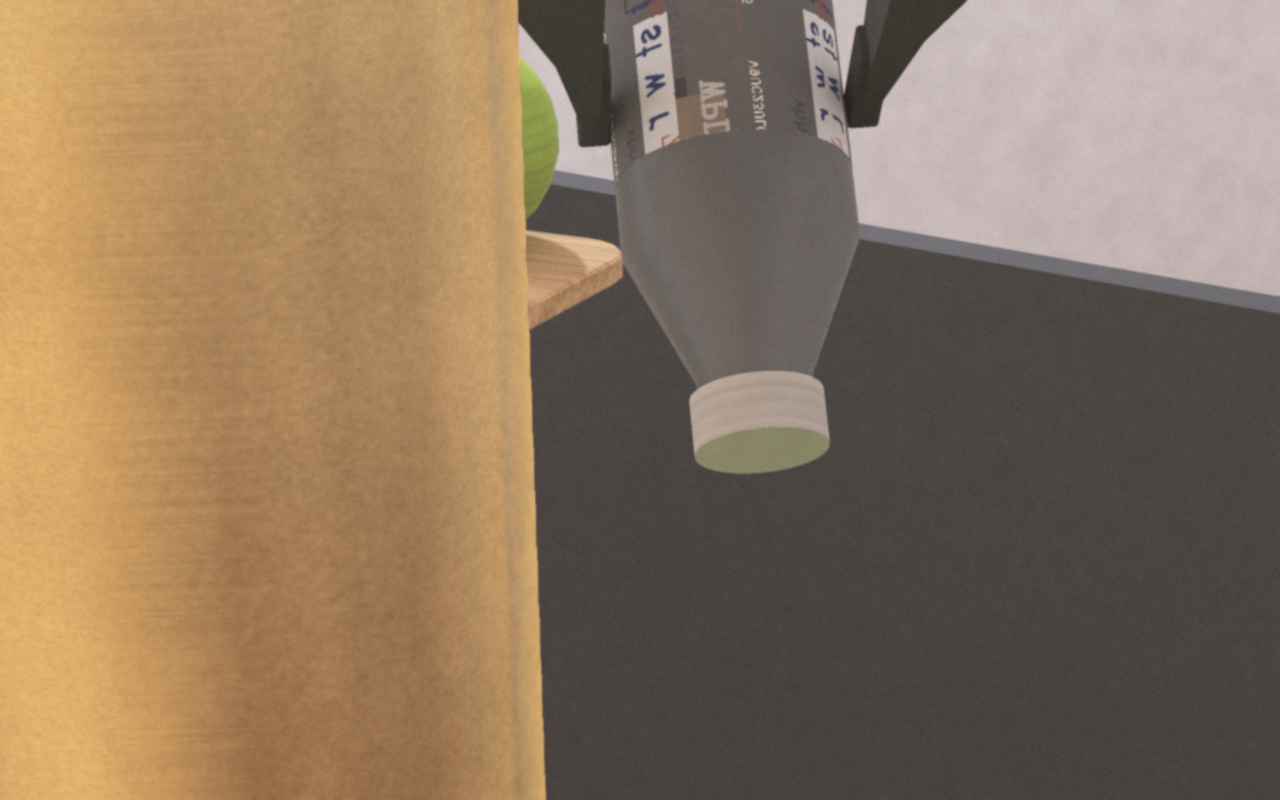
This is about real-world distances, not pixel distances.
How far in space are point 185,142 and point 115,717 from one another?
0.240 feet

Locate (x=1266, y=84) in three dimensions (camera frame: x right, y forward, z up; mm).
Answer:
(960, 4665, 484)

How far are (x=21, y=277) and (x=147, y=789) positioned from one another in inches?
2.59

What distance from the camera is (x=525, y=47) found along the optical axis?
415.6 cm

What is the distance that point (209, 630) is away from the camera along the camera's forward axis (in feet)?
1.19

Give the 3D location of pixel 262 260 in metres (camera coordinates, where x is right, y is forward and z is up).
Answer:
(-0.043, 0.346, 0.016)

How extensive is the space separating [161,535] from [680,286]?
323 millimetres

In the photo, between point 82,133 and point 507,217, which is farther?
point 507,217

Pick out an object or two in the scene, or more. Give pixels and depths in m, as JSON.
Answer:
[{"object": "bottle", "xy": [736, 208], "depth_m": 0.664}]

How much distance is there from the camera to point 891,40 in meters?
0.65

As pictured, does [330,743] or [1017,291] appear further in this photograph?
[1017,291]

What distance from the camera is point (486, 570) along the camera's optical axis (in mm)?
382

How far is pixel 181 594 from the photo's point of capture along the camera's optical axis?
36.0cm

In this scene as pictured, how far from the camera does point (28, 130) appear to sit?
0.34m

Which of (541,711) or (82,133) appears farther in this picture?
(541,711)

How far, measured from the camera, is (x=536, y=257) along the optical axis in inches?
36.23

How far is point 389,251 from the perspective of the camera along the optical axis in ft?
1.16

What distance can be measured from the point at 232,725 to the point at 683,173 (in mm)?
321
